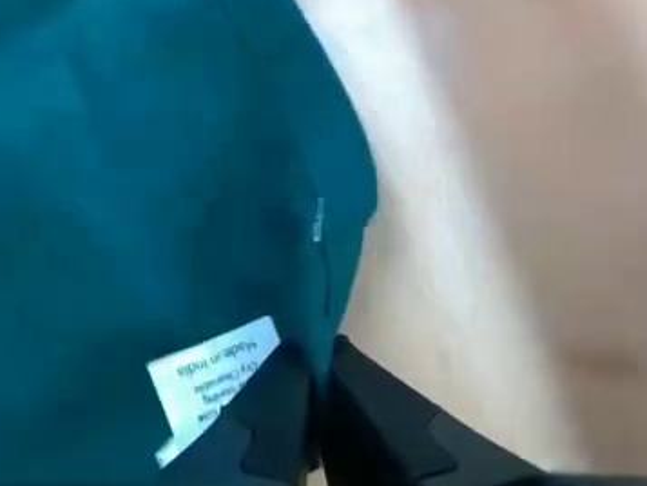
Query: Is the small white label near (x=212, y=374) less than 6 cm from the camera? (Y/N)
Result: N
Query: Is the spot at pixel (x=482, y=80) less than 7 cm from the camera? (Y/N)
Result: N
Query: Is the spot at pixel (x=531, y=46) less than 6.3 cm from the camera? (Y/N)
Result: N
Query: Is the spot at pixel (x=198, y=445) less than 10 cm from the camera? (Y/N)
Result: Y
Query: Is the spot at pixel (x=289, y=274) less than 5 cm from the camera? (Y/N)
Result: N
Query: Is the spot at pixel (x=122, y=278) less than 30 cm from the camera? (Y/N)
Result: Y
